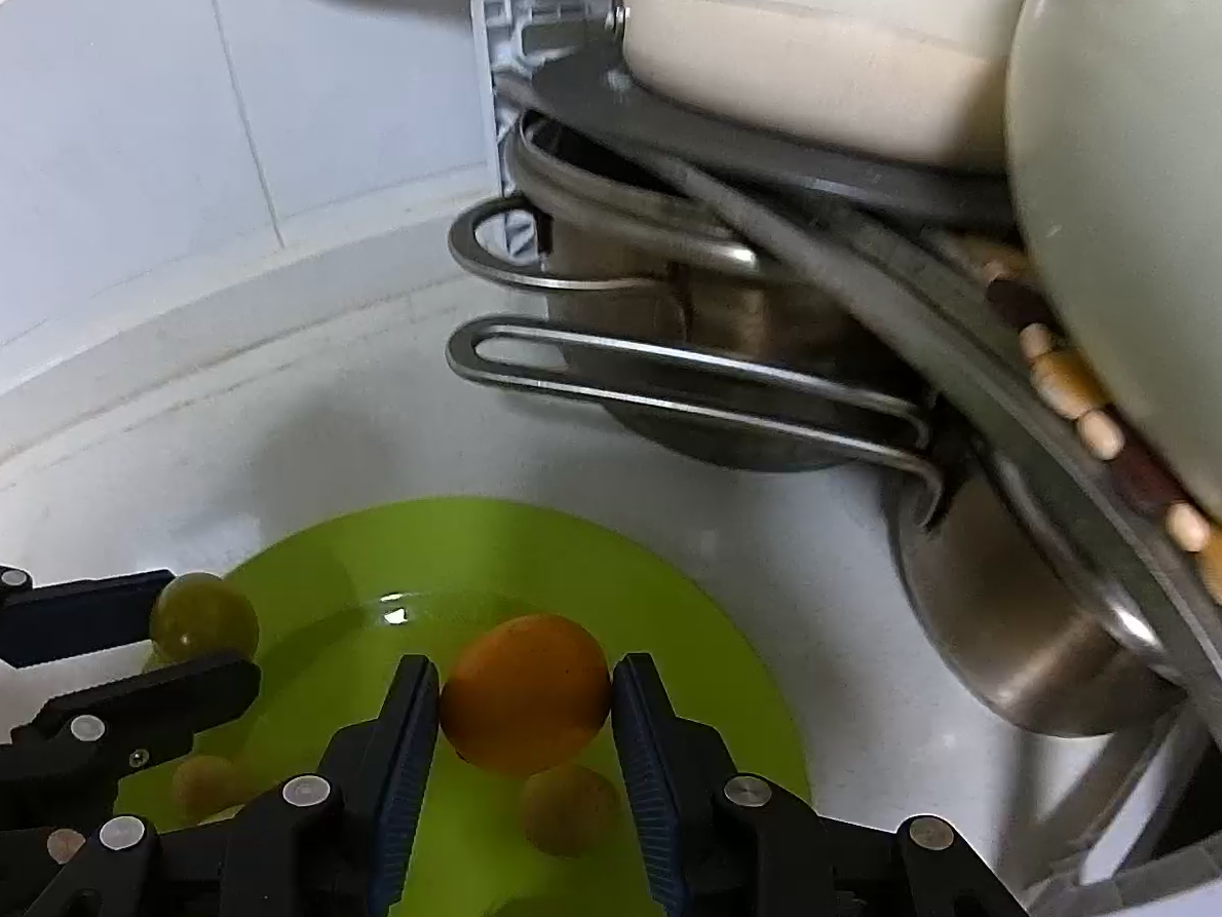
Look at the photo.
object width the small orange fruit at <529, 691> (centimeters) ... 3.5
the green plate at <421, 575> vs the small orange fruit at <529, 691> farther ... green plate
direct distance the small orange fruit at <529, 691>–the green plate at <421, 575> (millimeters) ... 110
